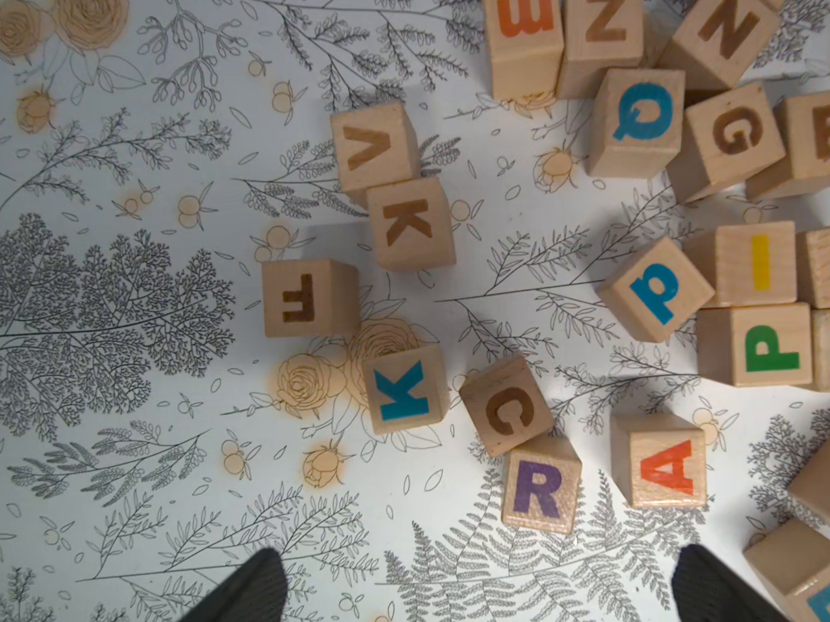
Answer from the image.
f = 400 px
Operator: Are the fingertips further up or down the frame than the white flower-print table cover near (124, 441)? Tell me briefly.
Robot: In the frame, the fingertips appear further down.
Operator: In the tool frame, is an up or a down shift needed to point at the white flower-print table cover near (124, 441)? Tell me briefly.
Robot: Go down.
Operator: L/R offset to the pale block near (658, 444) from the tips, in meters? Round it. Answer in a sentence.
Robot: Taken left-right from the claw, the pale block near (658, 444) is located 0.07 m right.
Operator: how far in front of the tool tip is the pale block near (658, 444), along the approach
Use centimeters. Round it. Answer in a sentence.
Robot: In the gripper's forward direction, the gap from the tips to the pale block near (658, 444) measures 6 cm.
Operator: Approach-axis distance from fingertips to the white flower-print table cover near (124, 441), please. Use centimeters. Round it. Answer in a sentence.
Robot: The along-axis distance from the fingertips to the white flower-print table cover near (124, 441) works out to 10 cm.
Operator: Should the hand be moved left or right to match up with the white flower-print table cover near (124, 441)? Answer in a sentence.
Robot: In the photo, the white flower-print table cover near (124, 441) is found to the left of the gripper.
